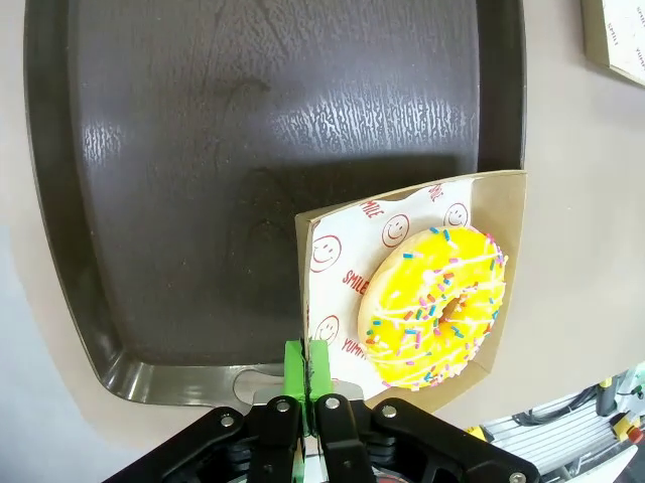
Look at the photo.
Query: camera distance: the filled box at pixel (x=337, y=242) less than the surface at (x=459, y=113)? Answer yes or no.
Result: yes
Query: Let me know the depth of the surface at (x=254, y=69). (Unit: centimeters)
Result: 18.3 cm
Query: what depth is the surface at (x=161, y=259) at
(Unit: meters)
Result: 0.219 m
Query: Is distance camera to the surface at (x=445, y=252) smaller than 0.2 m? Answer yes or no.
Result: yes
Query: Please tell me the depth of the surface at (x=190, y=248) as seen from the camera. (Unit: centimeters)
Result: 21.8 cm
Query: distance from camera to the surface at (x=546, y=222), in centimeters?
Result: 23.9 cm
